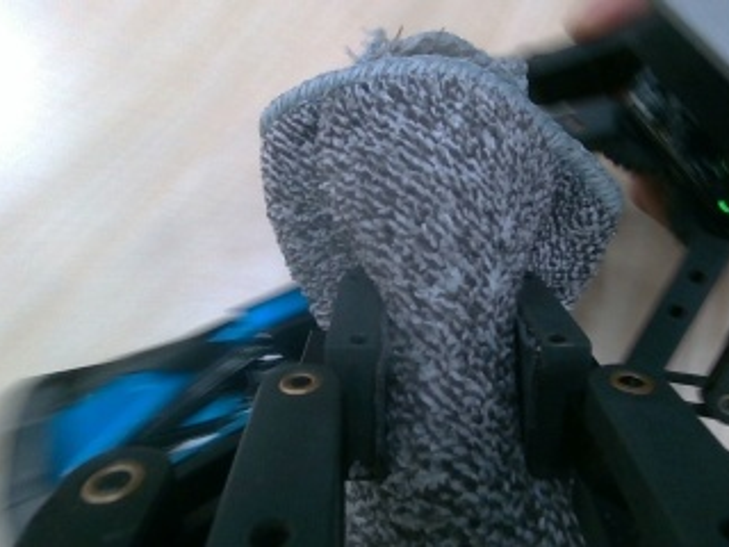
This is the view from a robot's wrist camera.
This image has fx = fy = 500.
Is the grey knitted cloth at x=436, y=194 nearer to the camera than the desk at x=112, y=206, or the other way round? The grey knitted cloth.
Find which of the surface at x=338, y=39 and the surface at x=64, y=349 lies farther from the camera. The surface at x=338, y=39.
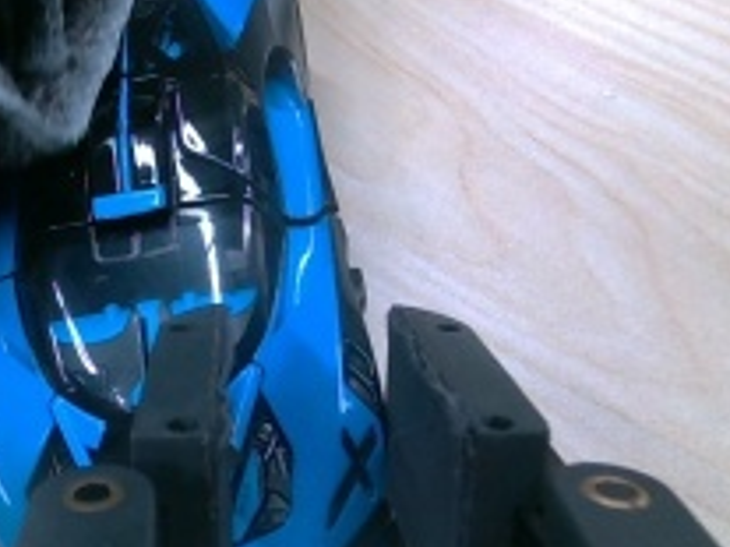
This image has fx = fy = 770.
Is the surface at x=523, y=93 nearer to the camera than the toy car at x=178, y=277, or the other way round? The toy car at x=178, y=277.
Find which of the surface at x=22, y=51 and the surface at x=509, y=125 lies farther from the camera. The surface at x=509, y=125.
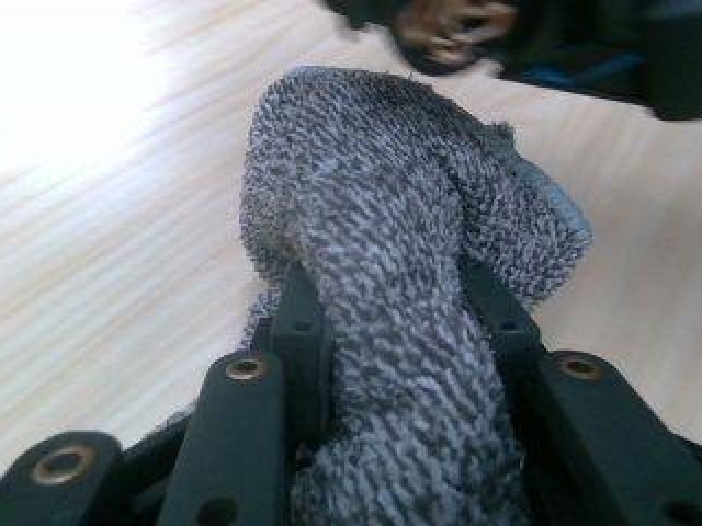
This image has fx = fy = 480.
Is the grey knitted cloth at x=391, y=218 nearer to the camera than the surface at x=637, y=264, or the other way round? The grey knitted cloth at x=391, y=218.
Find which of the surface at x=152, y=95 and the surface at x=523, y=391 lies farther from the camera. The surface at x=152, y=95.
